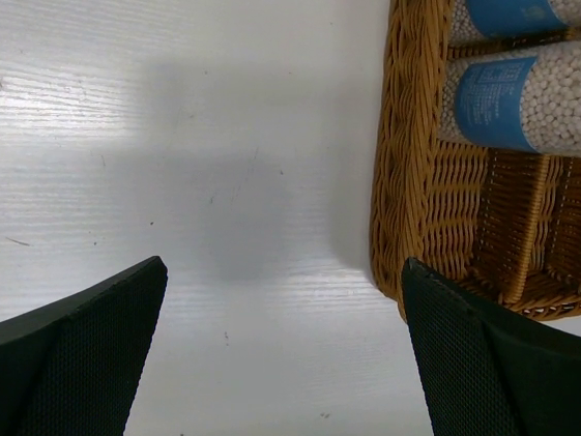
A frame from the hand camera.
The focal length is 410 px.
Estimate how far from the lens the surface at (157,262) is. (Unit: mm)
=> 144 mm
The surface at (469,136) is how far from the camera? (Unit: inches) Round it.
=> 10 in
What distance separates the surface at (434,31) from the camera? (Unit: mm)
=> 222 mm
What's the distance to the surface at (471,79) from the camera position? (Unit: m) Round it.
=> 0.24 m
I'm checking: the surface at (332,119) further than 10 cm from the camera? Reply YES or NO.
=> YES
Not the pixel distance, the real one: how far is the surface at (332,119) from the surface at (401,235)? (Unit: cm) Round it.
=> 9 cm
